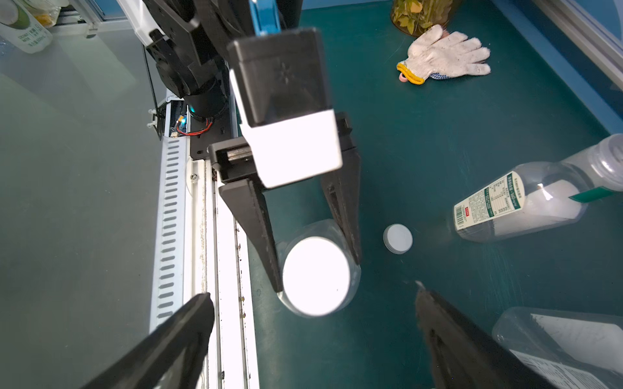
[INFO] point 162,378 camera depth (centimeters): 7
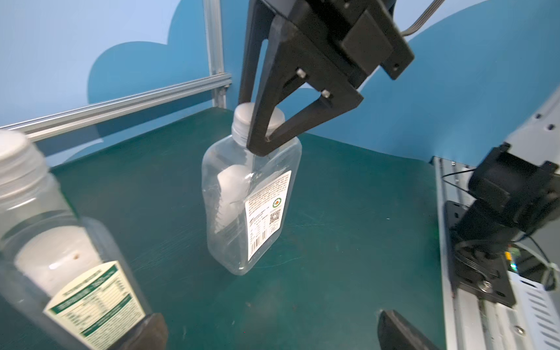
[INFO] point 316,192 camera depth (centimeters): 42
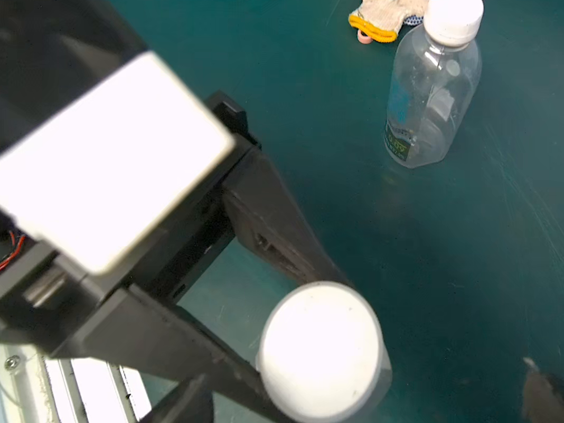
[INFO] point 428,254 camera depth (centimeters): 32
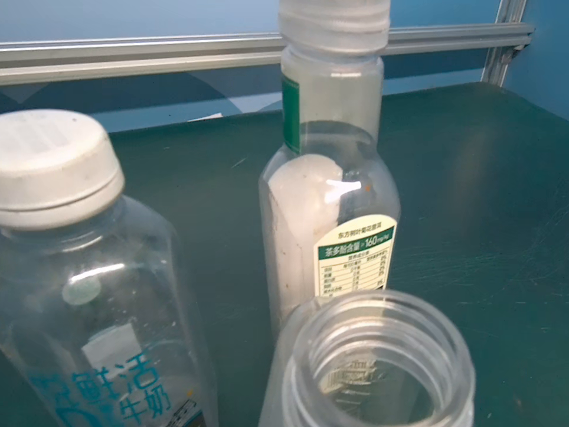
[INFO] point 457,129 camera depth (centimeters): 55
